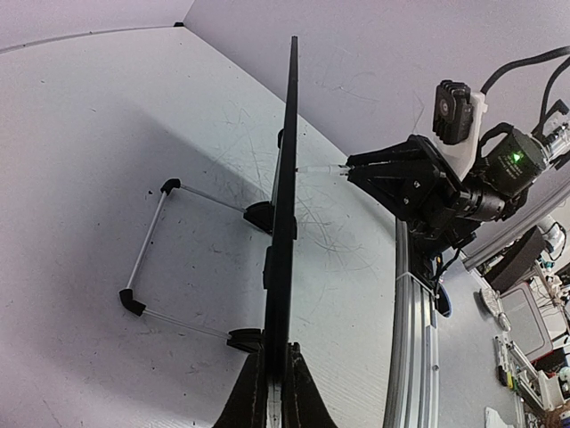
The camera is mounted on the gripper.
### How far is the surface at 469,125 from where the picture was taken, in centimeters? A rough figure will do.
It's roughly 22 centimeters from the lens.

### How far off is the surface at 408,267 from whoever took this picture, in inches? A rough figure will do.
21 inches from the camera.

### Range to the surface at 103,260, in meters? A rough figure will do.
The camera is 0.23 meters from the surface at 103,260.

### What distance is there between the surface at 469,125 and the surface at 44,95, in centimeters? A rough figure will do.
That's roughly 47 centimeters.

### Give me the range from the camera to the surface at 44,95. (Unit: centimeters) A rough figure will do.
It's 29 centimeters away.

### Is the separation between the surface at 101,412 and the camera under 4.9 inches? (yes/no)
no

